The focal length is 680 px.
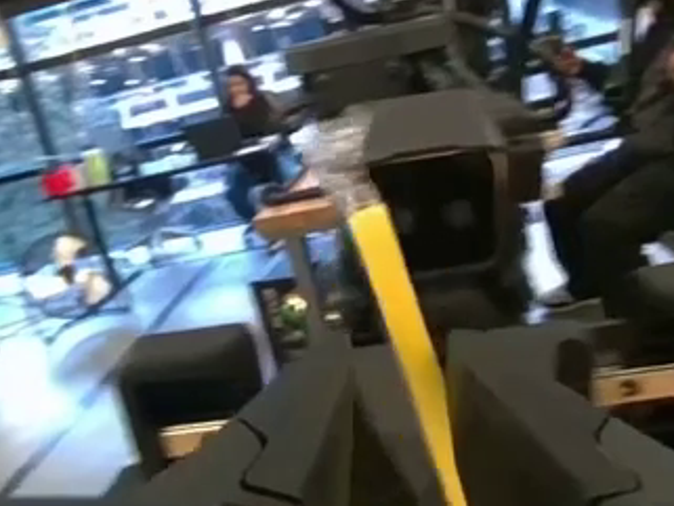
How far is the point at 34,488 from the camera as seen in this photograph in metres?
2.465

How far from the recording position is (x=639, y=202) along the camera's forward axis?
181.3cm

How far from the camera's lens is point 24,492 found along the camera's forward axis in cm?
245.0

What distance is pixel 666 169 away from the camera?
177.9cm

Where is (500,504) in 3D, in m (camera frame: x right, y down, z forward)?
(0.020, 0.030, 0.081)

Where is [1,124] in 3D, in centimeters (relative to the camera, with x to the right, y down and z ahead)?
(-228.6, -87.1, 460.6)

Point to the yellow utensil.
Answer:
(404, 357)

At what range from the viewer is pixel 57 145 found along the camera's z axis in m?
4.618

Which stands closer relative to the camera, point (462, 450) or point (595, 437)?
point (595, 437)

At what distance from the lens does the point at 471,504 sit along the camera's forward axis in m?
0.093

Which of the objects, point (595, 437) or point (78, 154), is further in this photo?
point (78, 154)

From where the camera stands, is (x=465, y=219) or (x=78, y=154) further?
(x=78, y=154)

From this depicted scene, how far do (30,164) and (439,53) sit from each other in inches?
193.79

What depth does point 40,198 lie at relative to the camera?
4.634 meters

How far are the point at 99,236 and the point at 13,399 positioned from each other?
1.432 meters

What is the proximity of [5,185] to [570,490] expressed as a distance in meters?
5.173

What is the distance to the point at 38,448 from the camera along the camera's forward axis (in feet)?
9.090

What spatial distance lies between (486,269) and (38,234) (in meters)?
4.949
